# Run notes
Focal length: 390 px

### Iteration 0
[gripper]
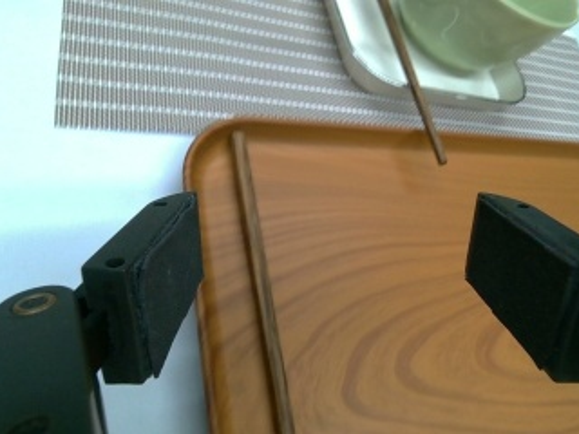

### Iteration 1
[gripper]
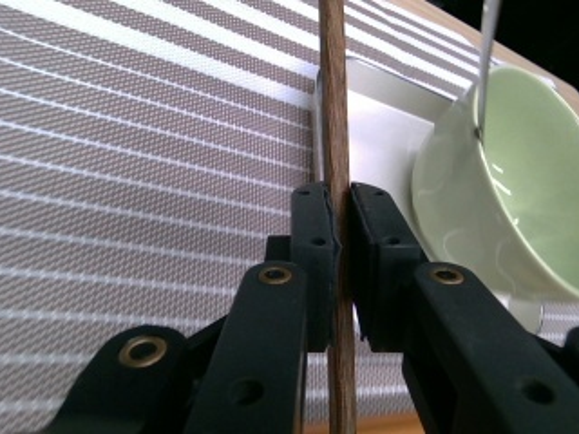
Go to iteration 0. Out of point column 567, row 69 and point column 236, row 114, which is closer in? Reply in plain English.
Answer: From the camera's viewpoint, the closer of point column 567, row 69 and point column 236, row 114 is point column 236, row 114.
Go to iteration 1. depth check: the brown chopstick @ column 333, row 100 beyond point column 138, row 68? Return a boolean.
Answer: false
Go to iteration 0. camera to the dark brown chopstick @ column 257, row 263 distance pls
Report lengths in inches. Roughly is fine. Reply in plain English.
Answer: The dark brown chopstick @ column 257, row 263 has a depth from the camera of 6 in.
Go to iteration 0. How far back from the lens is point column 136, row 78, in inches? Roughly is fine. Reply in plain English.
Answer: Point column 136, row 78 sits 7 in from the camera.
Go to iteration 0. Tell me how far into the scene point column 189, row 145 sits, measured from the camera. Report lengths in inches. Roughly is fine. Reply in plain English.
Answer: As far as I can tell, point column 189, row 145 is 7 in from the camera.
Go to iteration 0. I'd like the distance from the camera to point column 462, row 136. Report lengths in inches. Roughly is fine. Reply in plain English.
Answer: The estimated depth of point column 462, row 136 from the camera is 9 in.
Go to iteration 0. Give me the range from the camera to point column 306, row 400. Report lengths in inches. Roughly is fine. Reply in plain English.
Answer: Point column 306, row 400 lies at roughly 6 in from the camera.
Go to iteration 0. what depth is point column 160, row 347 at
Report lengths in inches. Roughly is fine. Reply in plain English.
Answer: Relative to the camera, point column 160, row 347 sits at a depth of 3 in.
